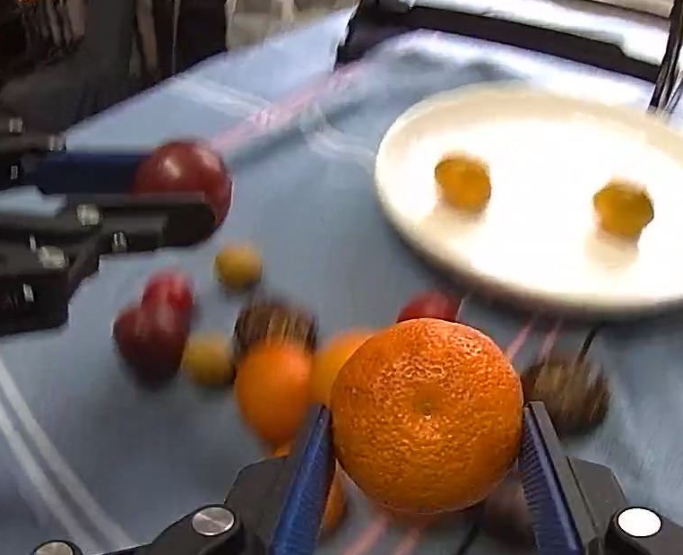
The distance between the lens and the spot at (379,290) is 0.312m.
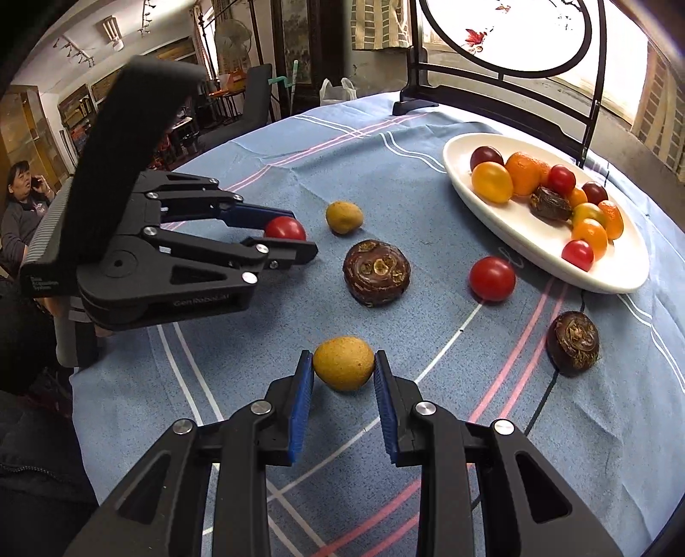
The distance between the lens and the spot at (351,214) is 0.191m.
